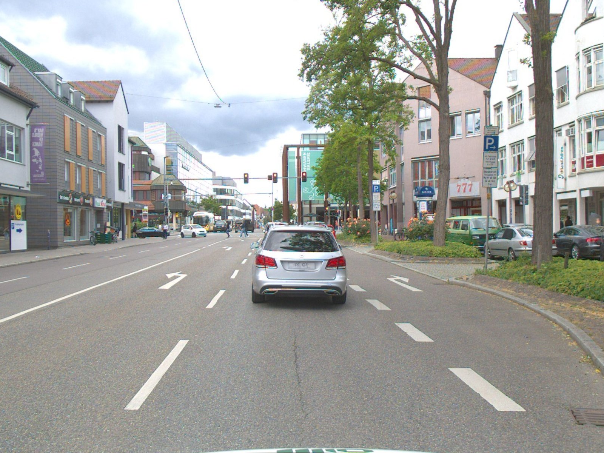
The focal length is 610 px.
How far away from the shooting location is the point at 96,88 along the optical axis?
54.0 metres

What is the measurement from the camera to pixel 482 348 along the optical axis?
25.1 feet

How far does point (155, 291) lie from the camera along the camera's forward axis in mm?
13526

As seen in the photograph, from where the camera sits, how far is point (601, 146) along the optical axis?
1315 inches

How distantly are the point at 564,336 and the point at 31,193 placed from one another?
29.0 m

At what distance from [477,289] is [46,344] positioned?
33.0ft

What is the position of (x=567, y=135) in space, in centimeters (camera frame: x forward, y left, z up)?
(3676, -1589, 520)

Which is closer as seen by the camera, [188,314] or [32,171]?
[188,314]

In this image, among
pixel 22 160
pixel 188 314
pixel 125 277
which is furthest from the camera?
pixel 22 160

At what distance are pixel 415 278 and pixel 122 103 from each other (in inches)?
1738

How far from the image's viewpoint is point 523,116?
1698 inches

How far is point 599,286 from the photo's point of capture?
10.8m

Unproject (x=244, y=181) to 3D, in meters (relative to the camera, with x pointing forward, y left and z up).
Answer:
(64.09, 6.09, 4.48)

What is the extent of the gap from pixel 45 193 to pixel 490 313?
33683 mm

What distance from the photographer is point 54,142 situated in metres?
38.0

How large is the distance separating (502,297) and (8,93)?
27237 mm

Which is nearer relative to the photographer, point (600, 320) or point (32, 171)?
point (600, 320)

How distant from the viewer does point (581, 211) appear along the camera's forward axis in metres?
35.7

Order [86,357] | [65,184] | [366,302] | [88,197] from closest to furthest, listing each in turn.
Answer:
1. [86,357]
2. [366,302]
3. [65,184]
4. [88,197]

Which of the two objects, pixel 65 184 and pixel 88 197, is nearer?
pixel 65 184

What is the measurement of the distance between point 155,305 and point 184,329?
2.74m

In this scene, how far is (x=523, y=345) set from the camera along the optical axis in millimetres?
7735

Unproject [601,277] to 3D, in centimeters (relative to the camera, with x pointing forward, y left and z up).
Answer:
(1112, -543, -87)
